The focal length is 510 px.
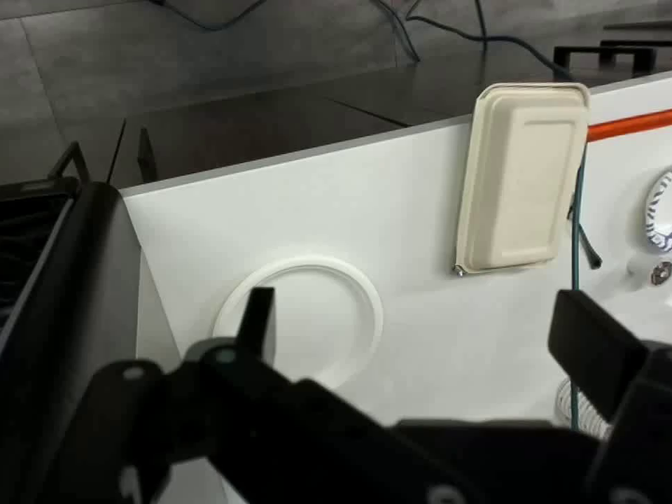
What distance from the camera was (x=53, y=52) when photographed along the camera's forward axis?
3.597 feet

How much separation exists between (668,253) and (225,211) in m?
0.67

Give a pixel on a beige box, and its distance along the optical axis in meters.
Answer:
[526, 179], 0.529 meters

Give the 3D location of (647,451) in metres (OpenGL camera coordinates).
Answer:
(0.047, -0.030, -0.080)

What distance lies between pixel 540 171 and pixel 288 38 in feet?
2.92

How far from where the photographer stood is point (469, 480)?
7.8 cm

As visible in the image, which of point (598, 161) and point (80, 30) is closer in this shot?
point (598, 161)

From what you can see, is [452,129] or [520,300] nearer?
[452,129]

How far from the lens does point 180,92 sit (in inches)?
47.43

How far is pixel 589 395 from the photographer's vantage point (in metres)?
0.14

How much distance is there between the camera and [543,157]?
524mm

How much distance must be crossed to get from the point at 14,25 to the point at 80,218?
39.59 inches

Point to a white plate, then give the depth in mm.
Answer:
[325, 322], 620 mm

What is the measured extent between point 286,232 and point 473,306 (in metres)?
0.29

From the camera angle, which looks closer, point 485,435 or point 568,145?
point 485,435

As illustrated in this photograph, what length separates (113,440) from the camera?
86 millimetres

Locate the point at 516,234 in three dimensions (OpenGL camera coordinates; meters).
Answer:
(0.191, 0.018, -0.553)

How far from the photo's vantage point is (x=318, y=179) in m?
0.55

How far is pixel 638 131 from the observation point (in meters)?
0.67
